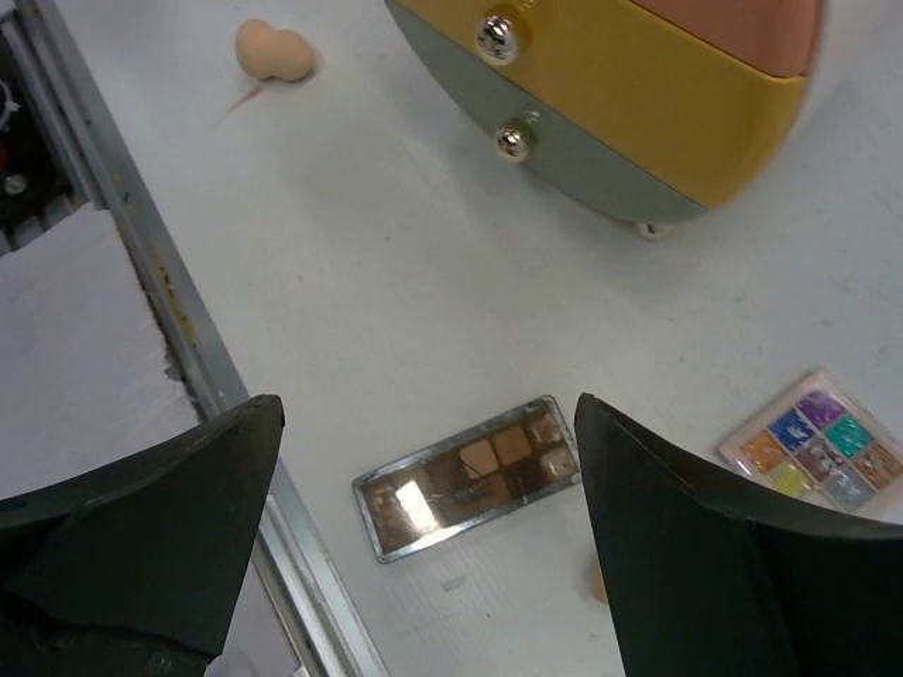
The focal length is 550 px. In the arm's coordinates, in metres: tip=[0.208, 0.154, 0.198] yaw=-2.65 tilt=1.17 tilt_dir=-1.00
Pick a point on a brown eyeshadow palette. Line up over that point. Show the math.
Brown eyeshadow palette: at (512, 459)
Where the gripper would land: (495, 458)
Gap right in the picture ~ 0.010 m
Gap up in the picture ~ -0.001 m
Picture right, in the arm's axes = (cos(yaw), sin(yaw)) = (cos(-2.65), sin(-2.65)) = (-0.882, -0.472)
Picture up, in the arm's axes = (-sin(yaw), cos(yaw)) = (0.472, -0.882)
Move = gap right * picture right + gap up * picture up = 0.010 * (-0.882, -0.472) + (-0.001) * (0.472, -0.882) = (-0.009, -0.004) m
New position = tip + move = (0.208, 0.154) + (-0.009, -0.004) = (0.199, 0.150) m
Length of the move = sqrt((-0.009)**2 + (-0.004)**2) = 0.010 m
Lined up before moving (within 0.02 m)? 0.010 < 0.02, so yes
